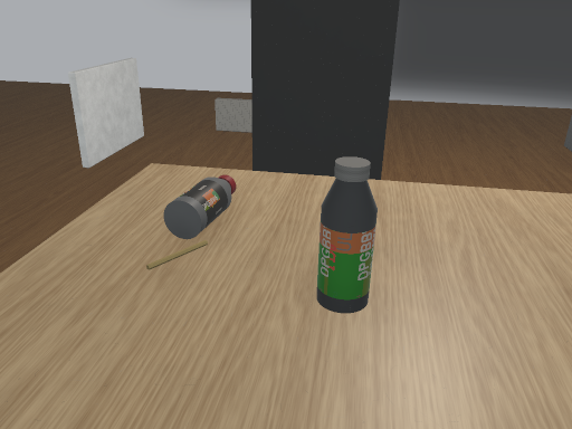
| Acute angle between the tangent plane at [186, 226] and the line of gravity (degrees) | 0 |
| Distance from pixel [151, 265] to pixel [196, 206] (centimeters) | 8.9 |
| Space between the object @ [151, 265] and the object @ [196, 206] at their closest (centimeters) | 1.1 |
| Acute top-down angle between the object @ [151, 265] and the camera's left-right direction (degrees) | 49 |
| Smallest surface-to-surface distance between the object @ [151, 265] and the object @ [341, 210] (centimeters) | 15.5 |
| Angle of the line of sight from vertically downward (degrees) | 66 |
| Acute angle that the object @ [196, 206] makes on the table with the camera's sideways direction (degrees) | 72 |
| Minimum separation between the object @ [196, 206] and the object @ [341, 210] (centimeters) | 16.5 |
